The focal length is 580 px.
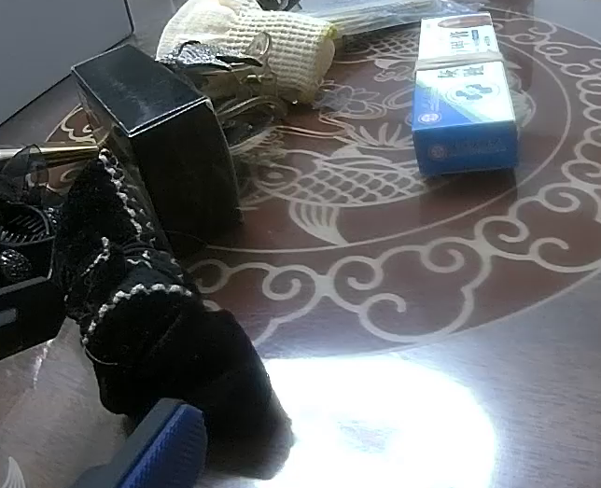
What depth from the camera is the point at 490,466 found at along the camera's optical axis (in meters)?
0.16

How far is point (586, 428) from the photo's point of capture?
0.16 meters

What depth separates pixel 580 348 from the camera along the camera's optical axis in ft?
0.60

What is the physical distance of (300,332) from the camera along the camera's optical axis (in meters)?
0.22

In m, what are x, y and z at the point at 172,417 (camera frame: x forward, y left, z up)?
(0.107, 0.026, -0.033)

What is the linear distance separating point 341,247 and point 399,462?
106 mm

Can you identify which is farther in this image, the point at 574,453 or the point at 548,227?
the point at 548,227

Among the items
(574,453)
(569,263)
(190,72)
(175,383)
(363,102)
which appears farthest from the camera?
(363,102)

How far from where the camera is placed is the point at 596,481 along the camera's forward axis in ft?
0.48

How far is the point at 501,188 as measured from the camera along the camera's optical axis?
0.851 feet

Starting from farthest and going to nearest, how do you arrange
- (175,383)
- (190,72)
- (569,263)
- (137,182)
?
1. (190,72)
2. (137,182)
3. (569,263)
4. (175,383)

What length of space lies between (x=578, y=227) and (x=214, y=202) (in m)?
0.16

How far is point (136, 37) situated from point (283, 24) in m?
0.25

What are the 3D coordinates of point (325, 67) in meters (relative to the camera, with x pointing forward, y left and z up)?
(0.350, -0.013, 0.110)

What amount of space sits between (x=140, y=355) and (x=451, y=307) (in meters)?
0.12

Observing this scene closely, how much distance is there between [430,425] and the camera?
17.7cm

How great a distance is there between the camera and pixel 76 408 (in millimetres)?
214

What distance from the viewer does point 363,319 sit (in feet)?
0.71

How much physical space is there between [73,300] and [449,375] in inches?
5.09

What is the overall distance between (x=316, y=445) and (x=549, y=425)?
7.6 centimetres

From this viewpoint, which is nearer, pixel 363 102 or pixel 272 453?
pixel 272 453

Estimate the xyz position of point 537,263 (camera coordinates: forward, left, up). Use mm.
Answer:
(219, -95, -8)

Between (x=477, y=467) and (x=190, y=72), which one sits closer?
(x=477, y=467)
